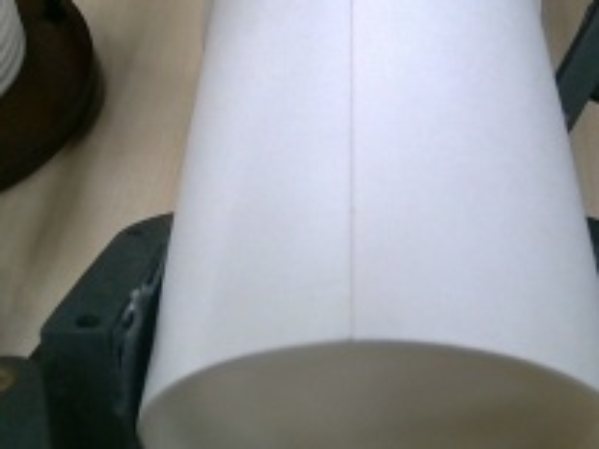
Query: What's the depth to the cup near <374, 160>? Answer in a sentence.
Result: The distance from the camera to the cup near <374, 160> is 6.1 centimetres.
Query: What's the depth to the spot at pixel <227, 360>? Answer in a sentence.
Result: The distance from the camera to the spot at pixel <227, 360> is 5.6 centimetres.
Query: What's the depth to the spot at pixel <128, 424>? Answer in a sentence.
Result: The distance from the camera to the spot at pixel <128, 424> is 7.0 centimetres.
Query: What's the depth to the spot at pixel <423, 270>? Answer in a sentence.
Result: The distance from the camera to the spot at pixel <423, 270> is 5.5 centimetres.
